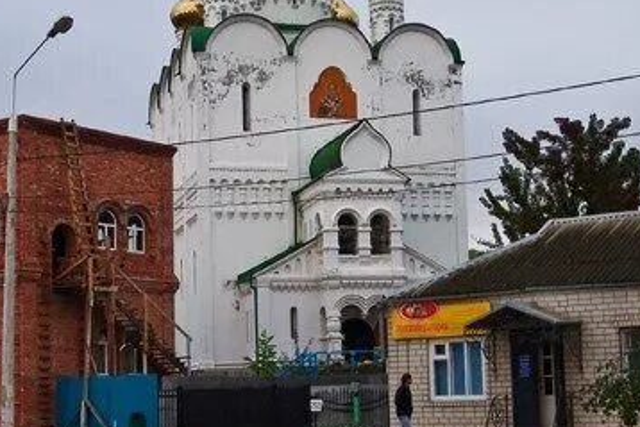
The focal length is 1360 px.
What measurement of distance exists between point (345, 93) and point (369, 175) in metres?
5.38

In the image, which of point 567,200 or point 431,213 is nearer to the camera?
point 567,200

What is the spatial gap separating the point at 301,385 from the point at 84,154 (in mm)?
8778

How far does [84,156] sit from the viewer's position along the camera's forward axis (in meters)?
33.5

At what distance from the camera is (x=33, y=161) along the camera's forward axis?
31.9 meters

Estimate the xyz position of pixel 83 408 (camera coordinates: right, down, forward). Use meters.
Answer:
(-5.44, 4.48, 31.04)

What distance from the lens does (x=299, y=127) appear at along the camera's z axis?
4390 centimetres

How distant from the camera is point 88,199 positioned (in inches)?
1306

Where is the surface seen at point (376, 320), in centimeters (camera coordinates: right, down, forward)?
(172, 331, 4244)

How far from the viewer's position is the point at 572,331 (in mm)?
26190

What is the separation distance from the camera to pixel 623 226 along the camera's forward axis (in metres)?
27.8

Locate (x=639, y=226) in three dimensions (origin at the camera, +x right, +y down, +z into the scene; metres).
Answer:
(6.27, 0.24, 27.54)

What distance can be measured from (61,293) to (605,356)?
13.4 metres

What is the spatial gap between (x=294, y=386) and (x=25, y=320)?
707 centimetres

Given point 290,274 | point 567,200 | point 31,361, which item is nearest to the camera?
point 31,361

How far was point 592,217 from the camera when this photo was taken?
28619 millimetres

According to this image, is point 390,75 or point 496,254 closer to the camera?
point 496,254

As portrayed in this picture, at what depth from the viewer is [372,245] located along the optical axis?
45.3 meters

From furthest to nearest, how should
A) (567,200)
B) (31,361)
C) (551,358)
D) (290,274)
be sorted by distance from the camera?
(290,274), (567,200), (31,361), (551,358)

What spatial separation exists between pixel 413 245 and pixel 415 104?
5650 mm

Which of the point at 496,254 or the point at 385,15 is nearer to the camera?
the point at 496,254

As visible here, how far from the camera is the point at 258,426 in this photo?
29.0m

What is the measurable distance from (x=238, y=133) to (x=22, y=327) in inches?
688
